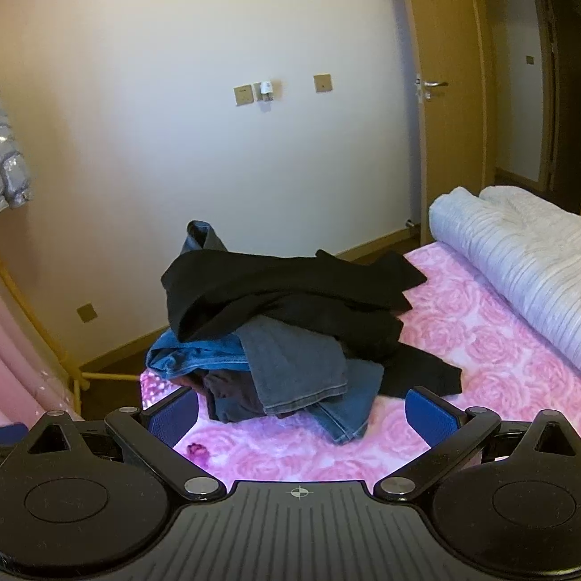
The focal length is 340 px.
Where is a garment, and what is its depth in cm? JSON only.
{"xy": [343, 416], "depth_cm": 42.0}
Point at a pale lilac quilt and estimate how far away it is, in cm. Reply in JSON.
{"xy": [241, 448], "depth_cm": 45.5}
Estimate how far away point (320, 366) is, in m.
0.40
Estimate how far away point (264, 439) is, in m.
0.46
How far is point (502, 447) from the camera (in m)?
0.08
